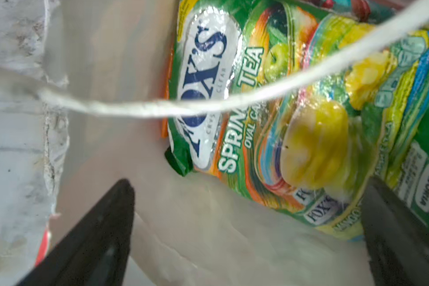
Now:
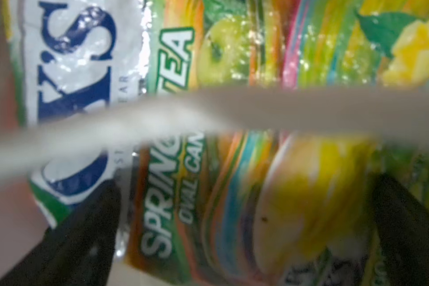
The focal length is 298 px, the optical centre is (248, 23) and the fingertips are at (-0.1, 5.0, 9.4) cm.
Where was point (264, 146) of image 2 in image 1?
[290, 106]
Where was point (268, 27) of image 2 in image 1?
[296, 49]
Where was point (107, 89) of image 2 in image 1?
[215, 73]
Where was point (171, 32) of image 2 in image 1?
[252, 49]
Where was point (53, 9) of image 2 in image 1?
[202, 30]
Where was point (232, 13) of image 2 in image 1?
[281, 42]
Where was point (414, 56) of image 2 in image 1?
[362, 70]
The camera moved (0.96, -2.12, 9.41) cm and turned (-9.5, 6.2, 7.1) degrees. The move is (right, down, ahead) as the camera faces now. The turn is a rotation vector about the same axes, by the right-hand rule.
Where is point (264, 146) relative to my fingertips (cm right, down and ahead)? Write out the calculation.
Same point in image 1: (290, 106)
Lens distortion: small
With the camera's turn undone = (290, 106) rotated by (9.5, -6.2, -7.1) degrees = (263, 51)
Parallax in y = 51 − 146 = -95 px
Pixels from centre = 51 − 23 = 28 px
Depth = (focal length × move down − pixels from centre × move ahead) / parallax = (298 × (-2.12) − 28 × 9.41) / (-95) = (-631.76 − 263.48) / (-95) = -895.24 / (-95) = 9.4 cm
Right of the camera ≈ 0.5 cm
Down from the camera ≈ 3.6 cm
Offset = (right, down, depth) − fingertips = (0.5, 3.6, 9.4) − (-0.1, 5.0, 9.4) = (0.6, -1.4, 0.0) cm
Between the fingers? maybe
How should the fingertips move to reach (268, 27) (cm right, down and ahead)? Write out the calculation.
Same point in image 1: (296, 49)
Lens distortion: small, but non-square pixels can throw off triangulation
Depth by eye ≈ 8.0 cm
Right of the camera = (x − centre x) × depth / focal length = (268 − 248) × 8.0 / 298 = 0.5 cm
Down from the camera = (y − centre y) × depth / focal length = (27 − 23) × 8.0 / 298 = 0.1 cm
Offset = (right, down, depth) − fingertips = (0.5, 0.1, 8.0) − (-0.1, 5.0, 9.4) = (0.6, -4.9, -1.4) cm
Between the fingers? no
